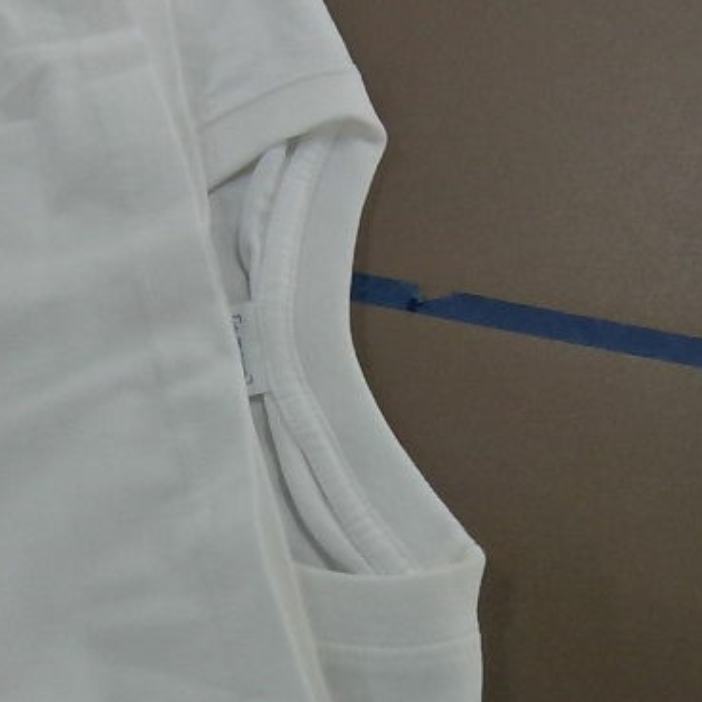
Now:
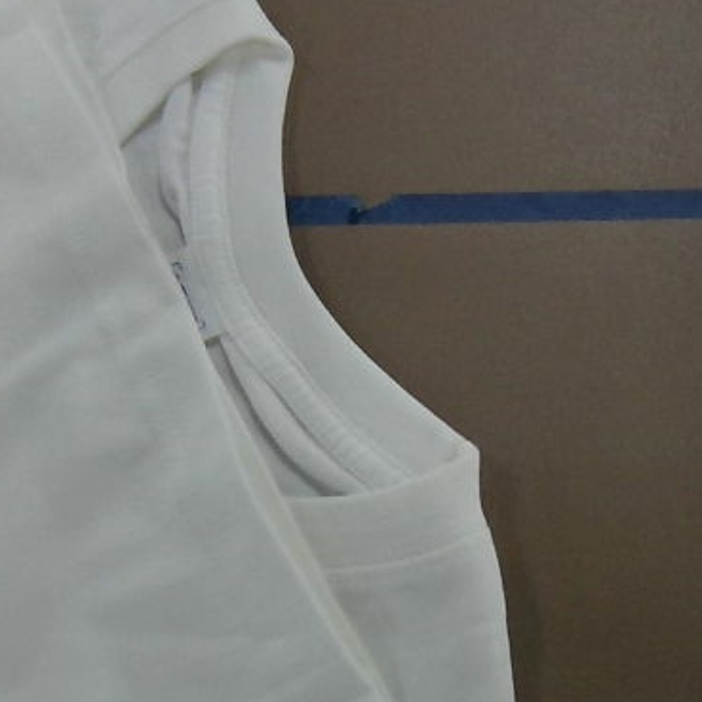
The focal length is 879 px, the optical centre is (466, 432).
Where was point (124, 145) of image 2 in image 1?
[211, 192]
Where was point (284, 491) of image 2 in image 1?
[295, 558]
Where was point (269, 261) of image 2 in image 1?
[324, 333]
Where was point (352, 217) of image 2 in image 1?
[411, 305]
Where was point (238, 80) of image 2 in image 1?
[330, 154]
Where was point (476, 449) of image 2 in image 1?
[484, 555]
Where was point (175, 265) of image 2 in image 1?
[237, 318]
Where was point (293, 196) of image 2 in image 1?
[360, 274]
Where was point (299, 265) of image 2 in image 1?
[352, 341]
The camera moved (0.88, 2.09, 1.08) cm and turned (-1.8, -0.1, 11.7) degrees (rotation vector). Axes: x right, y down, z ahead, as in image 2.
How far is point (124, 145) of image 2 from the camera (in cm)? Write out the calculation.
Match in image 1: (211, 192)
Lens distortion: small
Corrected for the turn = (211, 192) rotated by (1.8, 0.1, -11.7) degrees = (164, 220)
Shift in y = 220 - 145 = 75 px
Pixels from centre = 220 - 432 = -212 px
Depth = (focal length · move down - pixels from centre · move ahead) / shift = (879 · 2.09 - (-212) · 1.08) / 75 = (1837.11 - (-228.96)) / 75 = 2066.07 / 75 = 27.5 cm
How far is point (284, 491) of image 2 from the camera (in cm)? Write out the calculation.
Match in image 1: (295, 558)
Lens distortion: small
Corrected for the turn = (295, 558) rotated by (1.8, 0.1, -11.7) degrees = (324, 562)
Shift in y = 562 - 491 = 71 px
Pixels from centre = 562 - 432 = 130 px
Depth = (focal length · move down - pixels from centre · move ahead) / shift = (879 · 2.09 - 130 · 1.08) / 71 = (1837.11 - 140.4) / 71 = 1696.71 / 71 = 23.9 cm
